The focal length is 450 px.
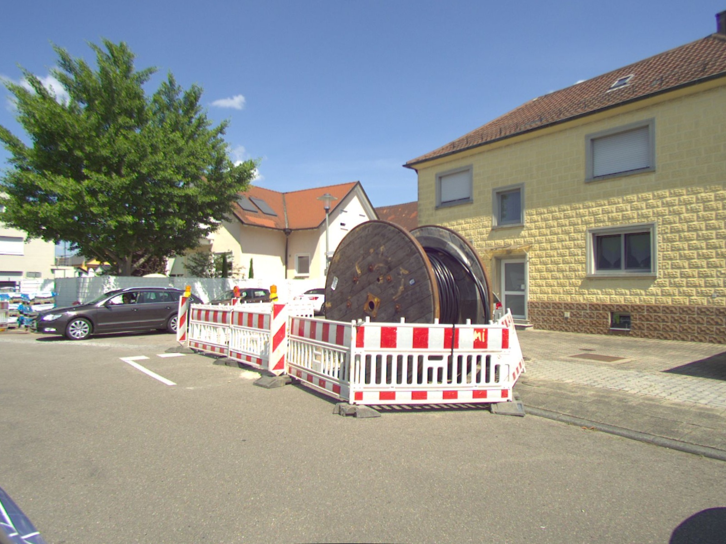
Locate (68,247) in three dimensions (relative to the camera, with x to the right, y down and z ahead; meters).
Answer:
(-13.37, -1.08, 20.22)

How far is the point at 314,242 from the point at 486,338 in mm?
23369

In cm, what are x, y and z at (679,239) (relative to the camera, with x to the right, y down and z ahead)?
(843, -84, 1229)

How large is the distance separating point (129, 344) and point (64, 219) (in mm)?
7692

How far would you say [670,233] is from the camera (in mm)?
12433

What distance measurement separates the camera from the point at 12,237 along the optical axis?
36.3 metres

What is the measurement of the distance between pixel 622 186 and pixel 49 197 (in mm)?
21676

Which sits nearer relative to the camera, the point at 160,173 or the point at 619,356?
the point at 619,356

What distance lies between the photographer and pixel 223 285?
21.9m

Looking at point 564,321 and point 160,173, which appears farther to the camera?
point 160,173

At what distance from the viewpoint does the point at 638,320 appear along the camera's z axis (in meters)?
13.0

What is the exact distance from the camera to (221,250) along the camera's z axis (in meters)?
27.0

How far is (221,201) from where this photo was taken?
64.3 ft

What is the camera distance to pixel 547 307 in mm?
15033

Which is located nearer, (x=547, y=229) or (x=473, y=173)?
(x=547, y=229)

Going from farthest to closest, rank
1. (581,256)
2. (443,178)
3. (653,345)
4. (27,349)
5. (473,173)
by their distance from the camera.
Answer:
(443,178) > (473,173) > (581,256) > (653,345) > (27,349)

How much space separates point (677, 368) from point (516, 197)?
10339 millimetres

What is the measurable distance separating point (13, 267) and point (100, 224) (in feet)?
79.1

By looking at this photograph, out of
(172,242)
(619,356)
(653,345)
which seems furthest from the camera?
(172,242)

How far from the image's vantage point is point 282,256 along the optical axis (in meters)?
29.3

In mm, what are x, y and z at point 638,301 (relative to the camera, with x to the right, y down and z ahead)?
(7782, 818, 12980)

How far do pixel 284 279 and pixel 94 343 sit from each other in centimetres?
1751

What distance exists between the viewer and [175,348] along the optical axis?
11243 mm
